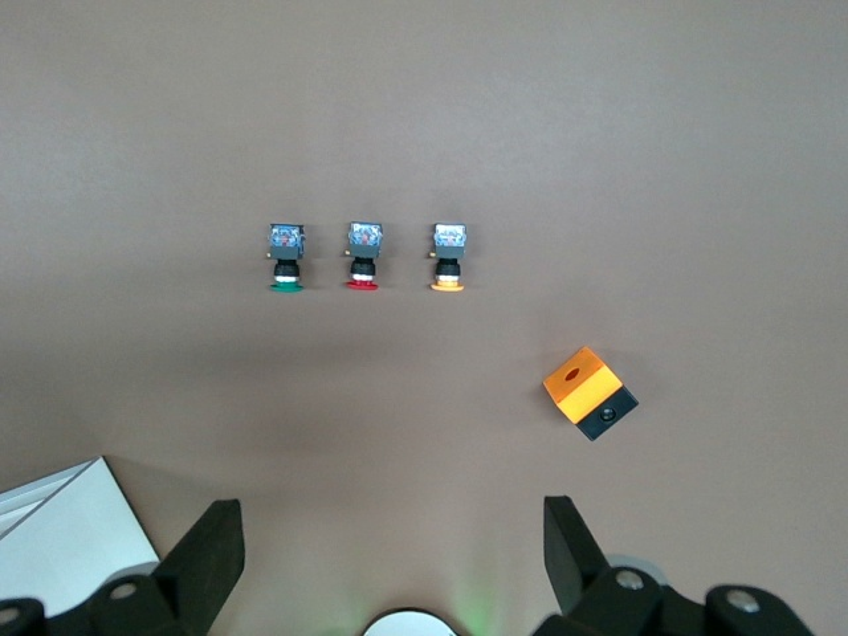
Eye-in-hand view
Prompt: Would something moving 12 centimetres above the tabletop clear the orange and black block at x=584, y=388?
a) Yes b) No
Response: a) Yes

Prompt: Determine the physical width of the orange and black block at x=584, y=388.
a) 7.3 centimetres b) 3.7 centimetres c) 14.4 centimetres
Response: a) 7.3 centimetres

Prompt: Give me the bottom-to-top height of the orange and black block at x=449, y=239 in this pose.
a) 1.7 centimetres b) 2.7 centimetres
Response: b) 2.7 centimetres

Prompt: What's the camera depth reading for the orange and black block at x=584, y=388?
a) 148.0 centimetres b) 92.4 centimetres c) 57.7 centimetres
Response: c) 57.7 centimetres

